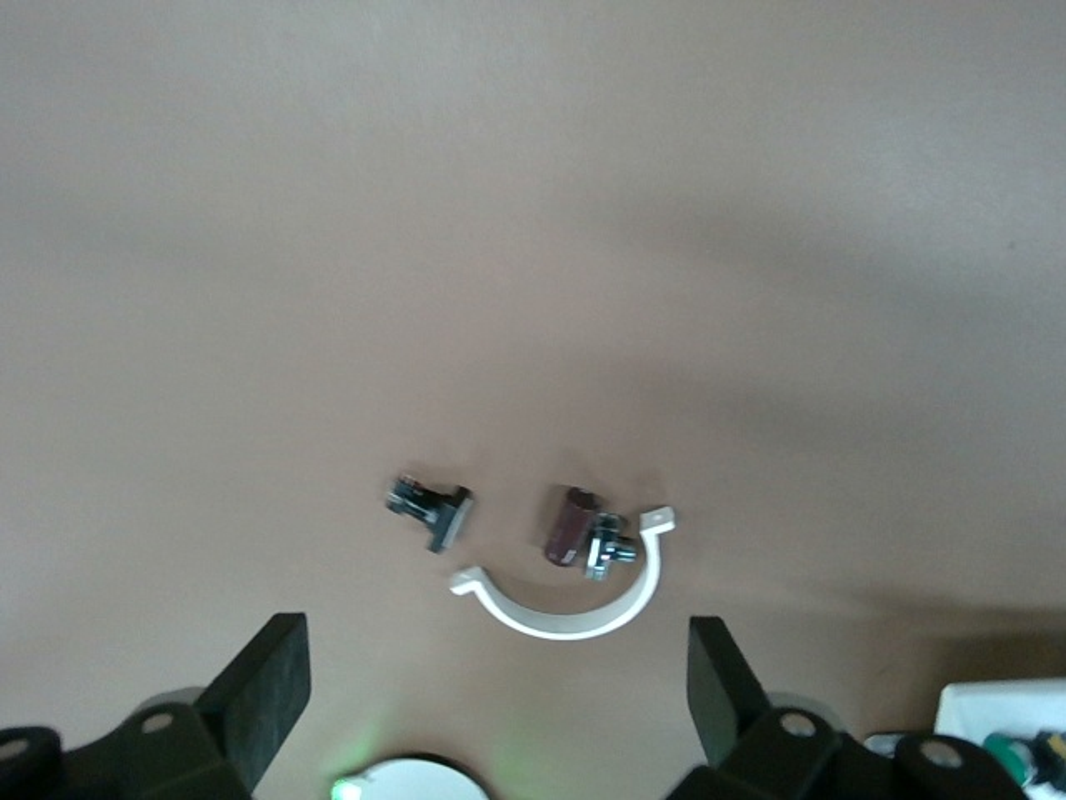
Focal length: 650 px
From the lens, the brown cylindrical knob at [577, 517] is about 51.6 cm away.
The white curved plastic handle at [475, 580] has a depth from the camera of 55.6 cm.
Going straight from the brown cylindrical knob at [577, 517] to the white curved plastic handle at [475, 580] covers 11.2 cm.
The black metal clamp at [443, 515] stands 3.0 cm high.
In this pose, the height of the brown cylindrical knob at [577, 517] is 2.8 cm.
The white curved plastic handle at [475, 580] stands 2.2 cm high.
